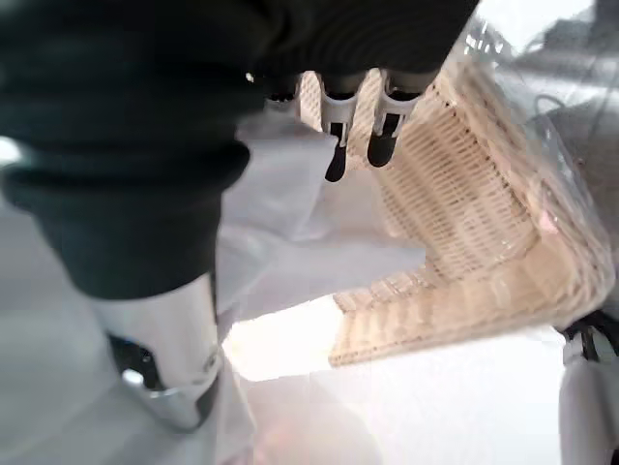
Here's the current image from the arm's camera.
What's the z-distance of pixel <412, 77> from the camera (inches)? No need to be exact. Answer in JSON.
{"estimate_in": 4}
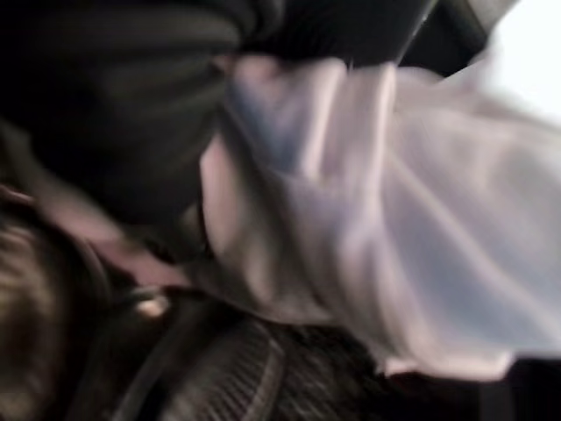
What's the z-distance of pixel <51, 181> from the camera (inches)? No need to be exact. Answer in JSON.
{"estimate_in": 4}
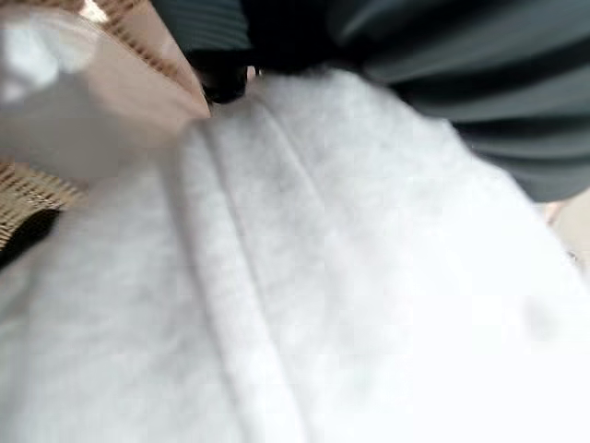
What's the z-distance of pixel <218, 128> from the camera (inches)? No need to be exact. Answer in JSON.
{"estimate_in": 3}
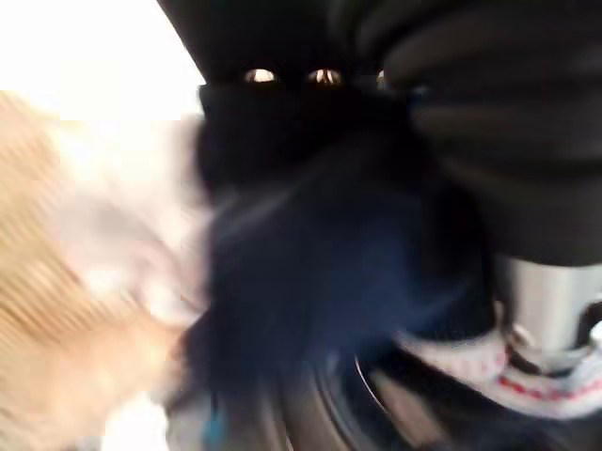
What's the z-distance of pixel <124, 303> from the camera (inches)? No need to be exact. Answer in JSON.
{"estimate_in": 7}
